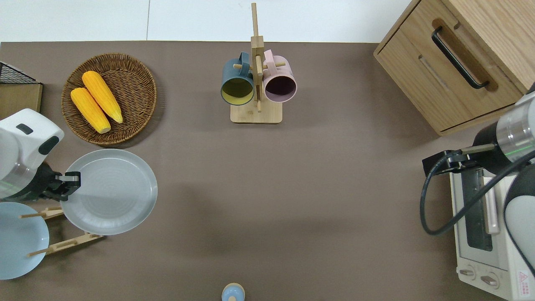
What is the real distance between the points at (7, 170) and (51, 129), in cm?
7.8
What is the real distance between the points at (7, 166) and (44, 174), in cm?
8.8
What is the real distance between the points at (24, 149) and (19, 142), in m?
0.011
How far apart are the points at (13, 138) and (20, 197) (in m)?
0.104
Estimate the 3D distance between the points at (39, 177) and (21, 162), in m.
0.060
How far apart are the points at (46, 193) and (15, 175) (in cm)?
12.4
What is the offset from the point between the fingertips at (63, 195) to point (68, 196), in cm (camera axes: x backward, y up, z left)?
1.1, 0.0, -1.6
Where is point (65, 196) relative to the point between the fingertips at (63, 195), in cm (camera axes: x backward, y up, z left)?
1.7, 0.2, -1.5
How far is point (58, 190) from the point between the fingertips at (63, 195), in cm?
5.2
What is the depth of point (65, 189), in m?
0.530
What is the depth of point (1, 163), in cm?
35.1
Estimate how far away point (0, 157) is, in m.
0.349
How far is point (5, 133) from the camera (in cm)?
36.9
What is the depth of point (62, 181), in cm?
48.4
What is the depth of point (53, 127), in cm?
41.7
